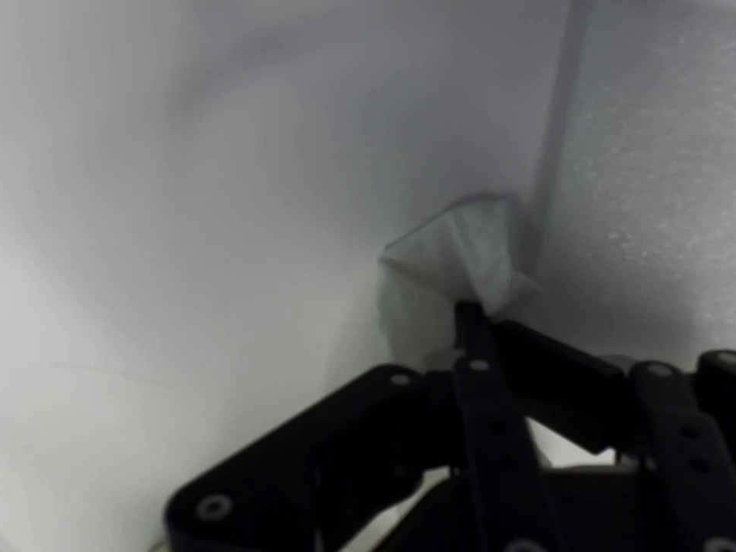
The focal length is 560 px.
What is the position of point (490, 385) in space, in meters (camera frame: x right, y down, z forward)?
(0.025, 0.022, 0.115)

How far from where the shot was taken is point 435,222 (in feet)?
0.550

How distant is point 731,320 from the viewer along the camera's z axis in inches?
6.42

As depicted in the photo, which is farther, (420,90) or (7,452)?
(7,452)

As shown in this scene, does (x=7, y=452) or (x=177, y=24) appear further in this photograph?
(x=7, y=452)

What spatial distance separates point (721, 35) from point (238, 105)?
0.137 m

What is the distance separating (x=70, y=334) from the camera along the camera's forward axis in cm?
19.6

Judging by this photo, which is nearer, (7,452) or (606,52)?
(606,52)

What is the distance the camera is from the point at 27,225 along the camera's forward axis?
19.0cm

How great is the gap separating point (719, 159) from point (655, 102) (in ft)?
0.079

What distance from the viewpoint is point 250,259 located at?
182 mm

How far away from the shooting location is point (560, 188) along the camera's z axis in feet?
0.541

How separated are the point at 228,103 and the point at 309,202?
0.039m

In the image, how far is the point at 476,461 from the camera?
0.088 m

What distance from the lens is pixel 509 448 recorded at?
9.1 cm

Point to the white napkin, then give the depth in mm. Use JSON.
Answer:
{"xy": [451, 256], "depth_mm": 167}

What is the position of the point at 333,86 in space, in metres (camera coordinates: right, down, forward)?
(-0.010, -0.057, 0.168)
